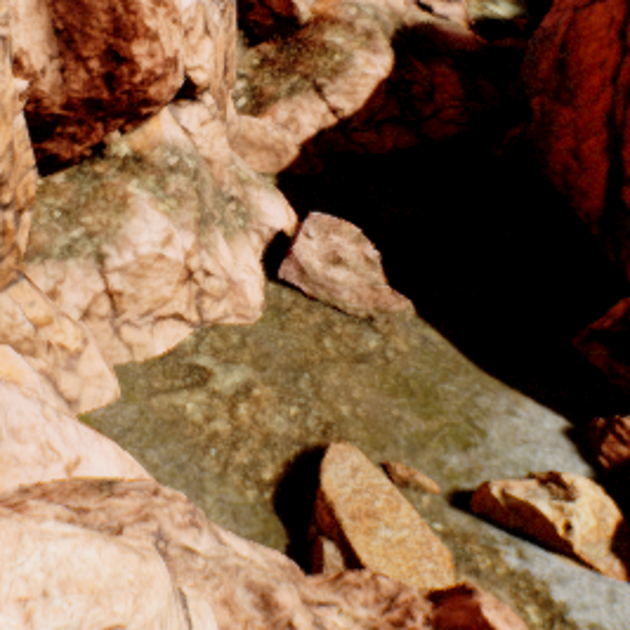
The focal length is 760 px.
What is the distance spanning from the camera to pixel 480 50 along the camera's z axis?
3135 cm

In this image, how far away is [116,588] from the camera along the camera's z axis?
5.61 metres

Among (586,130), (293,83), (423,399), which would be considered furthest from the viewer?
(293,83)

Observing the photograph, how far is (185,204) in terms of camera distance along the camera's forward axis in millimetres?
17210

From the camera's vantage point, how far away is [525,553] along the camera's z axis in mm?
14612

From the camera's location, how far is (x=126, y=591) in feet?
18.5

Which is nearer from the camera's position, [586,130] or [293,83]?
[586,130]

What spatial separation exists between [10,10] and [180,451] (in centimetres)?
874

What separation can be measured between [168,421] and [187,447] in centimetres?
70

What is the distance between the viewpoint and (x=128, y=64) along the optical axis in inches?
582

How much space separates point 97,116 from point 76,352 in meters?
5.17

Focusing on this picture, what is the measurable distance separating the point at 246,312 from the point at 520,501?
6.97m

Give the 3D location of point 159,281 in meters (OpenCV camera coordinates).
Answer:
(-3.49, -0.77, 16.56)

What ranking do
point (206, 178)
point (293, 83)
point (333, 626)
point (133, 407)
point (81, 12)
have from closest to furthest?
point (333, 626)
point (81, 12)
point (133, 407)
point (206, 178)
point (293, 83)

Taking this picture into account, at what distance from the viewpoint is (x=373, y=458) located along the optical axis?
15639mm

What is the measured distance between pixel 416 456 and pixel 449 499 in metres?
1.02

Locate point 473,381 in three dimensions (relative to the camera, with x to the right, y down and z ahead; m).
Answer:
(3.31, 1.27, 17.97)

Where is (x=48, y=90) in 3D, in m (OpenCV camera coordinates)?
(-5.31, -4.44, 13.93)

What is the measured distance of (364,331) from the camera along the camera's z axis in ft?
61.4

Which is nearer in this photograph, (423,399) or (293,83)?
(423,399)

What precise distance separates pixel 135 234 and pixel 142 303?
4.96 feet

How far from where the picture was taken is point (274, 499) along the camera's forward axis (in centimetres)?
1447

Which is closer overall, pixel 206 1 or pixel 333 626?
pixel 333 626
